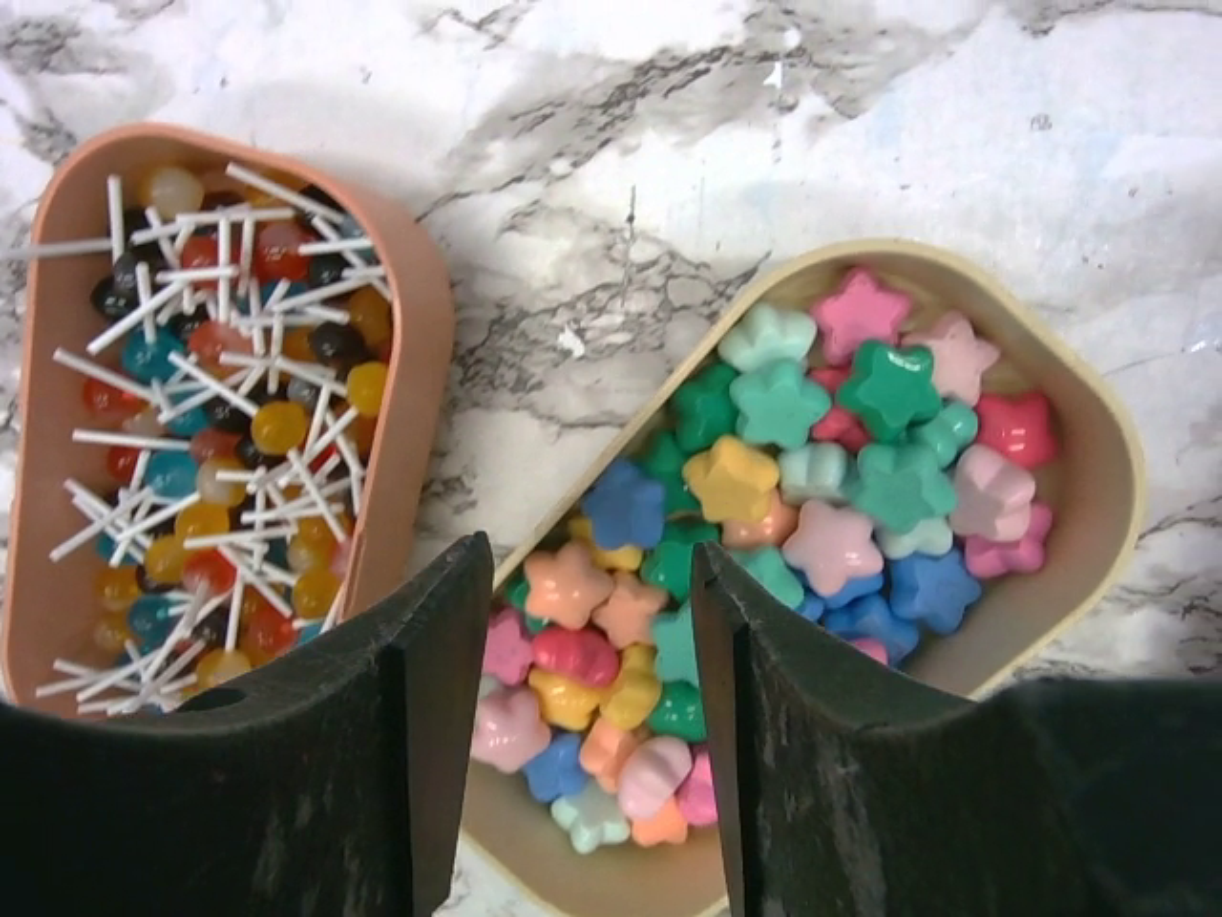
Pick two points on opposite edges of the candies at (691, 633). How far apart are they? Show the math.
True size: about 17.6 cm
Edges: (529, 790), (992, 344)
Size in the image = sqrt((992 - 529)^2 + (790 - 344)^2) = 643 px
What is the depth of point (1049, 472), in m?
0.183
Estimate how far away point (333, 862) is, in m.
0.069
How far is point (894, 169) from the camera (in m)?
0.189
